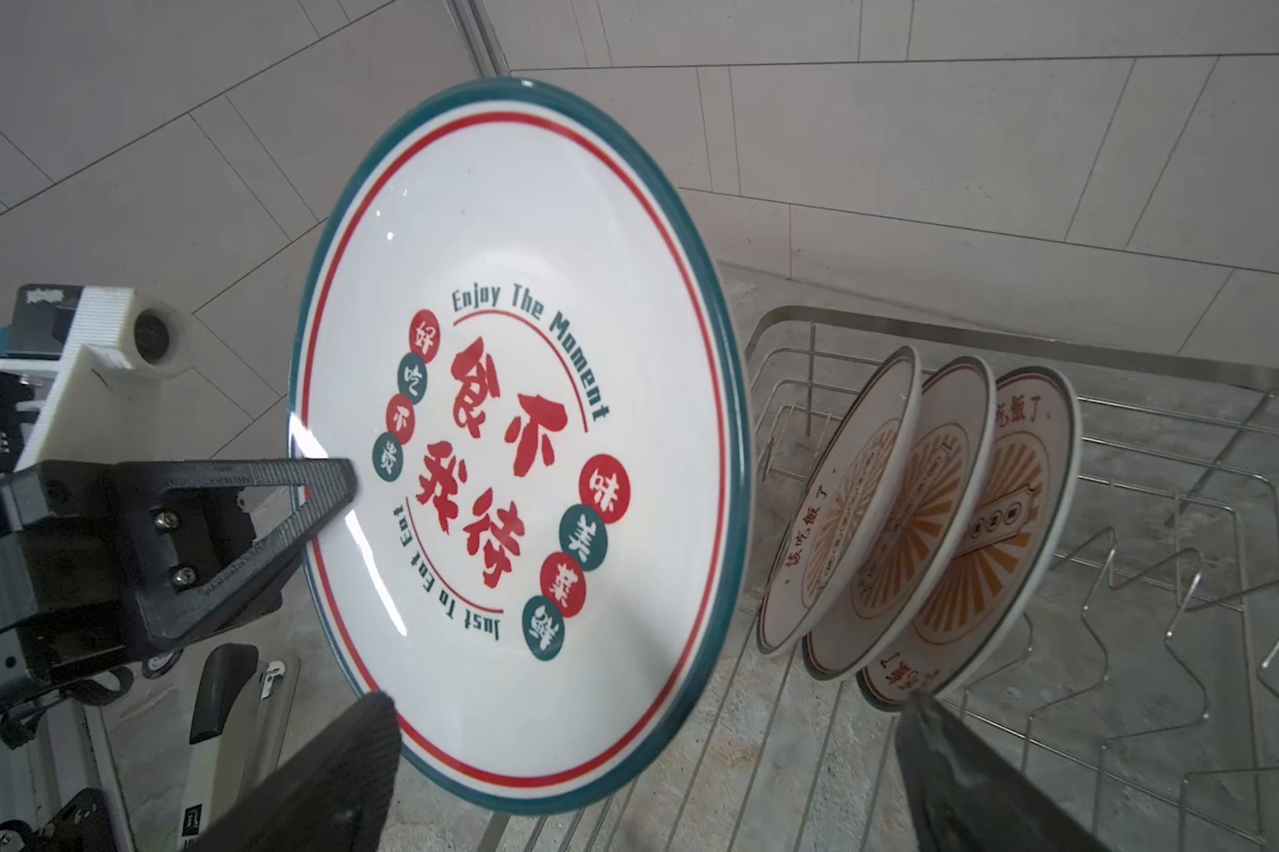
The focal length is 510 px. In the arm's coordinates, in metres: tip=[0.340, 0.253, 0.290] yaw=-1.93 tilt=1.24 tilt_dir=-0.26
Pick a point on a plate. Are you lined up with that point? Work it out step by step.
Plate: at (520, 366)
Spot straight below the gripper: (664, 767)
Gap right in the picture ≈ -0.033 m
Gap up in the picture ≈ 0.097 m
Picture right, in the arm's axes = (cos(yaw), sin(yaw)) = (cos(-1.93), sin(-1.93)) = (-0.352, -0.936)
Picture up, in the arm's axes = (-sin(yaw), cos(yaw)) = (0.936, -0.352)
Move = gap right × picture right + gap up × picture up = -0.033 × (-0.352, -0.936) + 0.097 × (0.936, -0.352) = (0.102, -0.003) m
Target = tip + move = (0.340, 0.253) + (0.102, -0.003) = (0.442, 0.250) m
Distance to move = √(0.102² + (-0.003)²) = 0.102 m
Lined up (within 0.02 m)? 0.102 ≥ 0.02, so no
